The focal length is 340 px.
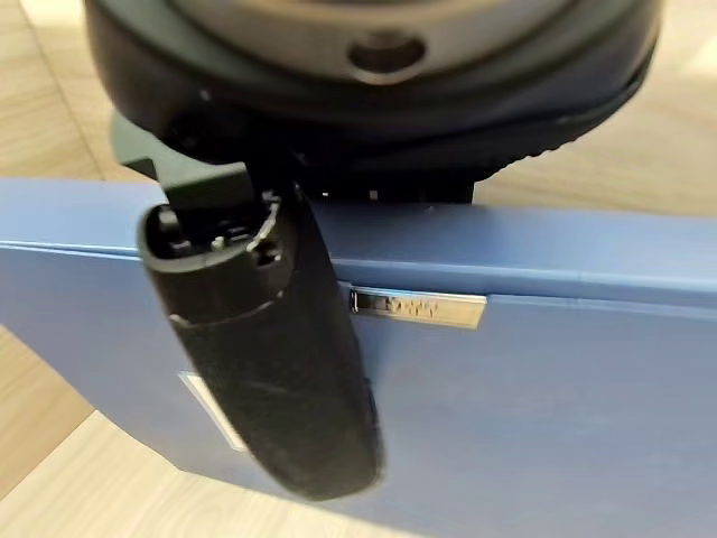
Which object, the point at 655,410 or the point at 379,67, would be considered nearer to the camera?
the point at 379,67

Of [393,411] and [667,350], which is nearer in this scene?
[667,350]

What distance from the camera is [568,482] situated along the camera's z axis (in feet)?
0.390

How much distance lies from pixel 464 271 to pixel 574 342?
0.029 meters

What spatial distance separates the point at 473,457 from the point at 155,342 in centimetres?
11.5

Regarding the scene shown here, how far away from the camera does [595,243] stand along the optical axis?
0.070 meters

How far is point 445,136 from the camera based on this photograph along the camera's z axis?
5.6 cm

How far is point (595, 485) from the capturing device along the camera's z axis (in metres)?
0.118

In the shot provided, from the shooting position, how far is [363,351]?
3.46 inches

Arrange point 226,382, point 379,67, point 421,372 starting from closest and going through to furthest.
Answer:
point 379,67 < point 226,382 < point 421,372

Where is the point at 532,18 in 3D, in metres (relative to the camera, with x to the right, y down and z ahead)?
(0.021, -0.031, 0.040)

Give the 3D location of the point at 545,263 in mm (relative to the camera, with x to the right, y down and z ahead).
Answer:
(37, -3, 67)

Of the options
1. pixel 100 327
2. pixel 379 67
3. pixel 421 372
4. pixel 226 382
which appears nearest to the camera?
pixel 379 67

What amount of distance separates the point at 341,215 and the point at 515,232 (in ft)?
0.130

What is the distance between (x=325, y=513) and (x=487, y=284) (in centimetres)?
23.1

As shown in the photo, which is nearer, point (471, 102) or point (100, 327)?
point (471, 102)

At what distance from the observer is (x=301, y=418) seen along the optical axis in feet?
0.243

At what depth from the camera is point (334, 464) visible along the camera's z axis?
0.289 ft

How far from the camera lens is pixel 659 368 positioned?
0.245ft

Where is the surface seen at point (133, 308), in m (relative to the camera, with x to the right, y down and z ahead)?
(-0.065, 0.008, 0.100)

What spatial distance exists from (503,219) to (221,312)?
0.062 meters

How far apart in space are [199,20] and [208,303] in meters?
0.038

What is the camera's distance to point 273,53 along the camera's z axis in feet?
0.143
